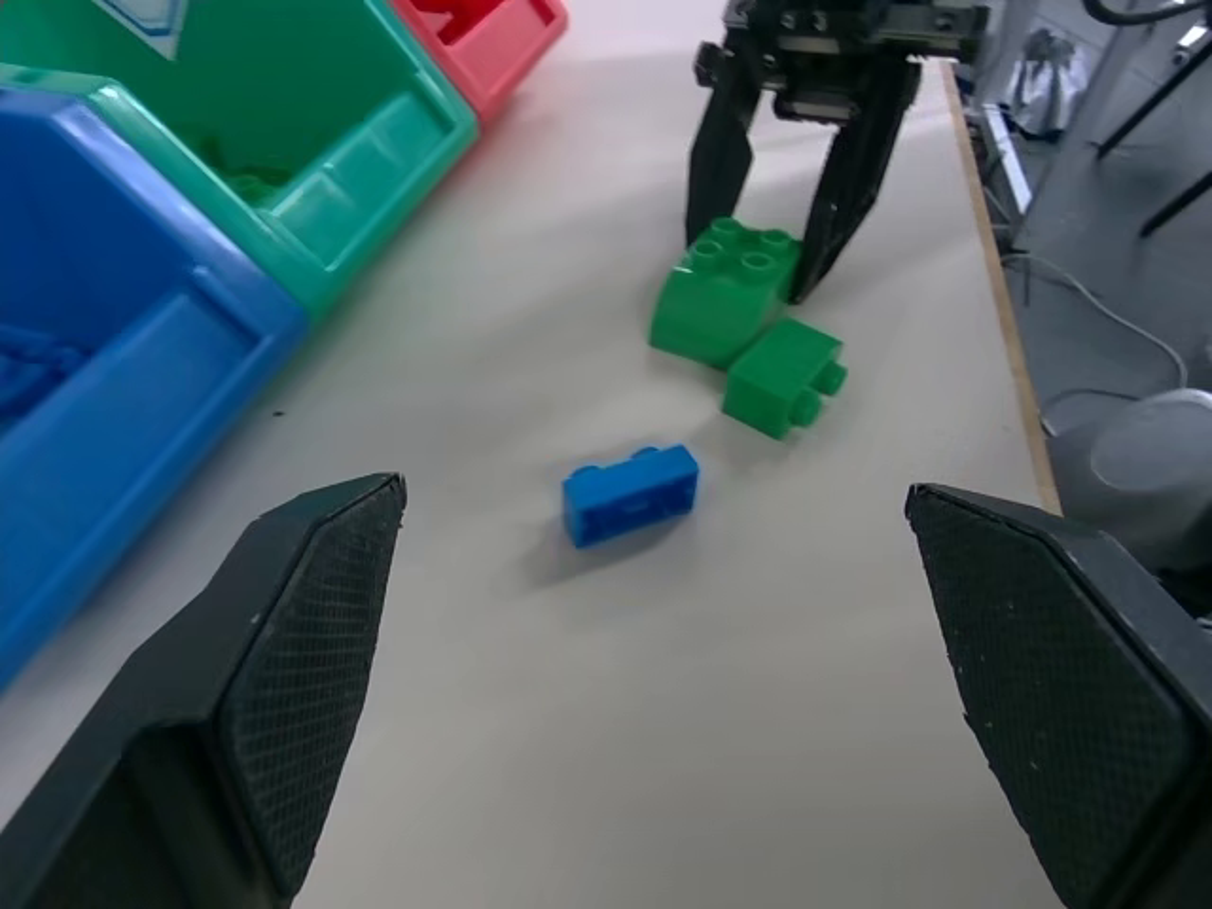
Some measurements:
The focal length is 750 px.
Hey, how wide's the large green block @ (x=726, y=292) in centimetres?
3.5 cm.

Okay, the red block @ (x=485, y=42) versus the large green block @ (x=726, y=292): which one's closer to the camera?
The large green block.

